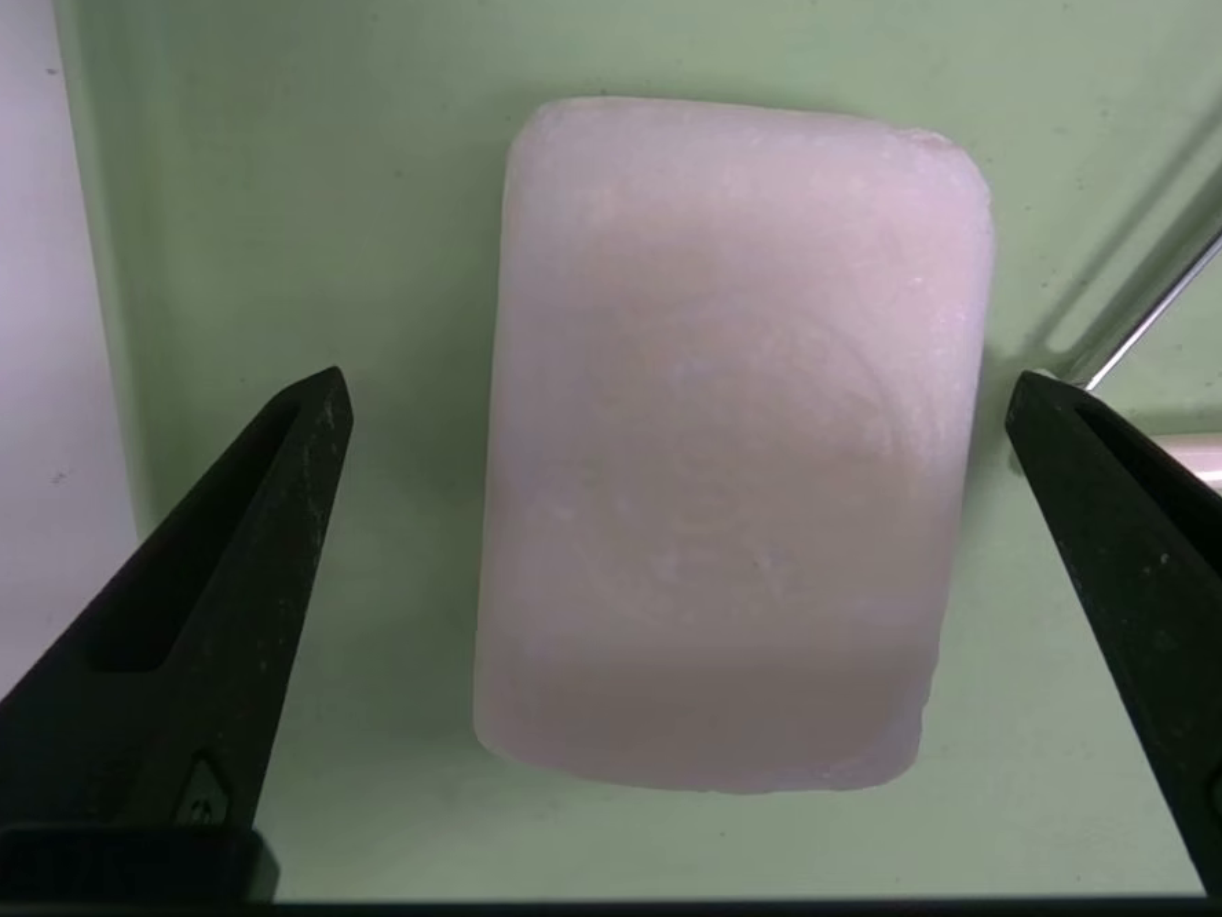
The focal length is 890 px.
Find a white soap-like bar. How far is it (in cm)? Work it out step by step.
Location: (727, 442)
Endpoints: (709, 790), (756, 108)
Apparent span = √((756 − 709)² + (790 − 108)²) = 684 px
Real span ≈ 8.7 cm
Depth = focal length × real span / apparent span = 890 × 8.7 / 684 = 11.3 cm
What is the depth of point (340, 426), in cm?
12.0
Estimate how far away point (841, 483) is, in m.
0.111
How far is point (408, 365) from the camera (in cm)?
13.5
